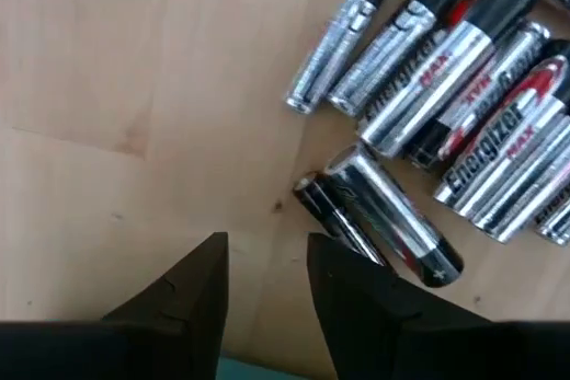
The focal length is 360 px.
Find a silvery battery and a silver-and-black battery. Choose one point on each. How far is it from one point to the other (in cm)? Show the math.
Silvery battery: pixel (369, 190), depth ≈ 9.8 cm
Silver-and-black battery: pixel (321, 69), depth ≈ 9.3 cm
Offset across the image ≈ 3.5 cm
Depth offset = 9.8 − 9.3 = 0.5 cm
Distance = √(offset across the image² + depth offset²) = √(3.5² + 0.5²) = 3.5 cm
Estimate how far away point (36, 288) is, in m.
0.130
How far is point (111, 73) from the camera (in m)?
0.103
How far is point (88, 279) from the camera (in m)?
0.127
